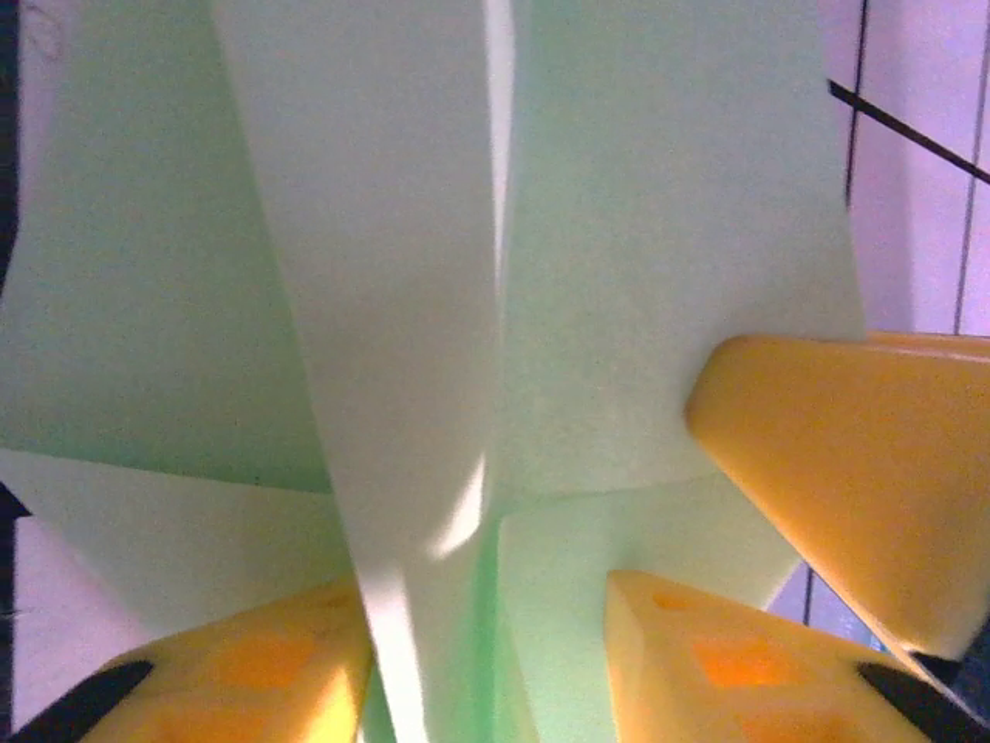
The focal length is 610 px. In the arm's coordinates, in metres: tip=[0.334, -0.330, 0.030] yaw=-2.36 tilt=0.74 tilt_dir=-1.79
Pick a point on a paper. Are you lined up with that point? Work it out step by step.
Paper: at (665, 232)
Going straight down, the gripper lands at: (501, 598)
Error right in the picture ≈ 0.018 m
Error up in the picture ≈ 0.055 m
Picture right, in the arm's axes = (cos(yaw), sin(yaw)) = (cos(-2.36), sin(-2.36)) = (-0.710, -0.704)
Picture up, in the arm's axes = (-sin(yaw), cos(yaw)) = (0.704, -0.710)
Move = error right · picture right + error up · picture up = 0.018 · (-0.710, -0.704) + 0.055 · (0.704, -0.710) = (0.026, -0.052) m
New position = tip + move = (0.334, -0.330) + (0.026, -0.052) = (0.360, -0.382) m
Length of the move = √(0.026² + (-0.052)²) = 0.058 m
Lined up (within 0.02 m)? 0.058 ≥ 0.02, so no
